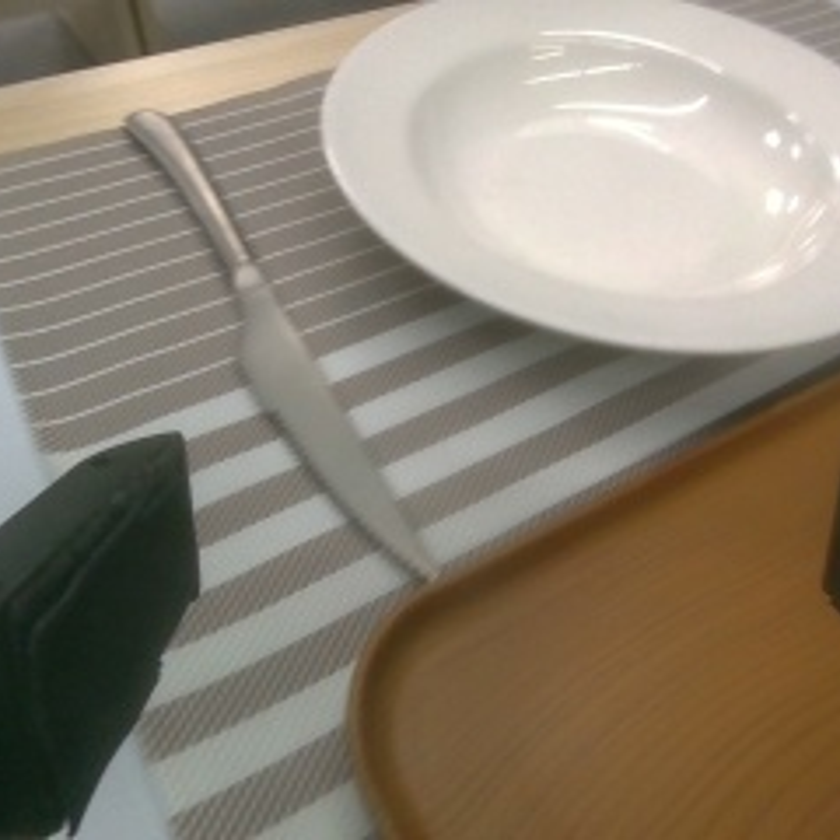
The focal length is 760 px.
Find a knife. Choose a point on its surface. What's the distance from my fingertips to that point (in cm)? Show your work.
Where the fingertips would meet: at (502, 470), depth ≈ 11.4 cm
Knife: at (295, 372), depth ≈ 22.7 cm
Forward = object depth - fingertip depth = 22.7 - 11.4 = 11.3 cm
Right of the fingertips ≈ -5.2 cm
Down from the fingertips ≈ -2.2 cm
Straight-line distance = sqrt(forward^2 + right^2 + down^2) = sqrt(11.3^2 + (-5.2)^2 + (-2.2)^2) = 12.6 cm
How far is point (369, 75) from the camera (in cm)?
27.5
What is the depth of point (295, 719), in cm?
16.8
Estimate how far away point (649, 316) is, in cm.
21.5
